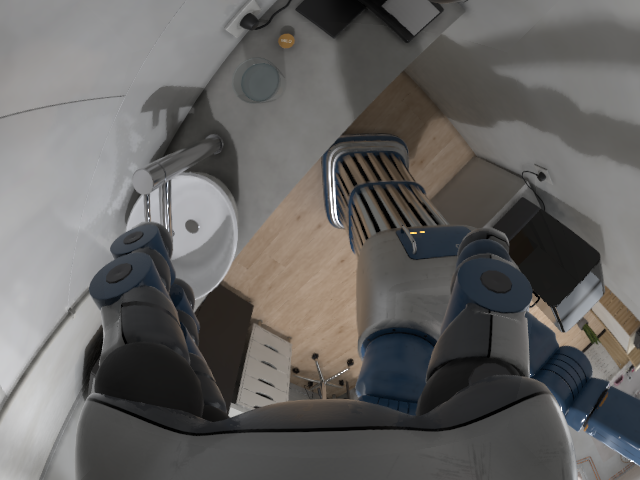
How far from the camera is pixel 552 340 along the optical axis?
0.372 meters

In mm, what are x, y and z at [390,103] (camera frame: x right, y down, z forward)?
(392, -759, 1382)

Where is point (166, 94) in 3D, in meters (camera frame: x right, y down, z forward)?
(-0.293, -0.277, 0.422)

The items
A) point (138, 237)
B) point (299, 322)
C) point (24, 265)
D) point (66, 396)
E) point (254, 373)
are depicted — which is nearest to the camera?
point (138, 237)

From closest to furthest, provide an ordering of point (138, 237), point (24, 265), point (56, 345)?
point (138, 237) → point (24, 265) → point (56, 345)

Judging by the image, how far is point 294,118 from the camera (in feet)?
2.026

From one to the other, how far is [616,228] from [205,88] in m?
1.301

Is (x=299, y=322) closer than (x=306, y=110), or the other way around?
(x=306, y=110)

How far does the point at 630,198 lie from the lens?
1.293ft

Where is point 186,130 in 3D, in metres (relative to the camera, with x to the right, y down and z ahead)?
(-0.343, -0.281, 0.618)

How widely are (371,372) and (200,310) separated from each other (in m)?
1.452

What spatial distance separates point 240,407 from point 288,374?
51.8 cm

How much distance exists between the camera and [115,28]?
181 mm

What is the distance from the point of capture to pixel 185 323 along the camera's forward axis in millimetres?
96

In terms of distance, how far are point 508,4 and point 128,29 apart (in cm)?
68.5

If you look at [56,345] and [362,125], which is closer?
[56,345]

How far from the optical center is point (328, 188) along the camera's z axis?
1437 millimetres

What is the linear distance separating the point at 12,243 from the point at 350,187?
1.031 meters

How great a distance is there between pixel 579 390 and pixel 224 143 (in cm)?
93.0

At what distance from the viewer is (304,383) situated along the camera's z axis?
2.575 m

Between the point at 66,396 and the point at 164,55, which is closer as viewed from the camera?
the point at 164,55

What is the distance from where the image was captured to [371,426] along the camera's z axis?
0.099 ft

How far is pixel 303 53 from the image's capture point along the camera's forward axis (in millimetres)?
541
